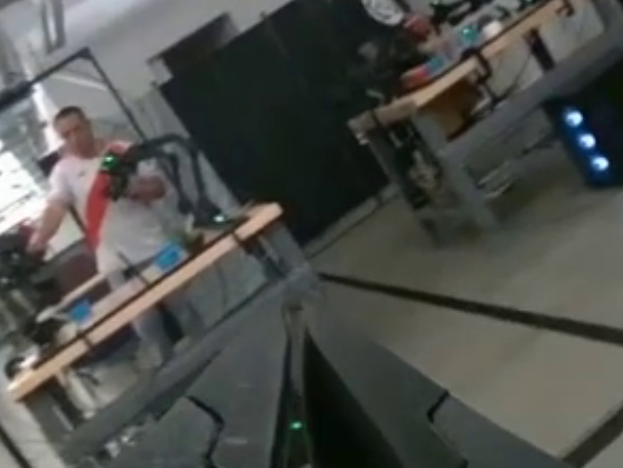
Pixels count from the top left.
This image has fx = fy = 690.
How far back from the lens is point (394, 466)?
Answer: 0.07 m
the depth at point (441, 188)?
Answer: 3.57 m
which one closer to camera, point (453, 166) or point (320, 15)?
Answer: point (453, 166)
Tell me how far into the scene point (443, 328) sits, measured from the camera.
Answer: 2.94 m
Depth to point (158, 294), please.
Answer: 2.24 m
